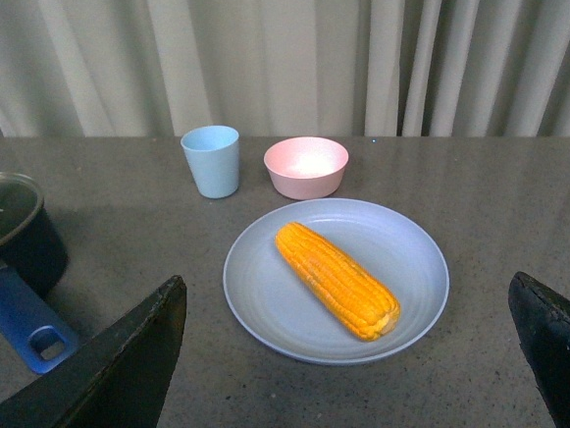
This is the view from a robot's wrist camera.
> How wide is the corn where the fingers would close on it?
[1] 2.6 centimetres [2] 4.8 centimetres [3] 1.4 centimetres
2
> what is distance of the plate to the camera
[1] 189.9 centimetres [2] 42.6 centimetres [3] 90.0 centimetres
2
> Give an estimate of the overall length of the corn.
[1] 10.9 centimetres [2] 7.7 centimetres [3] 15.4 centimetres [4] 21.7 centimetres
3
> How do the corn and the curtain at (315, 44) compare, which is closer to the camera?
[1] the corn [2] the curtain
1
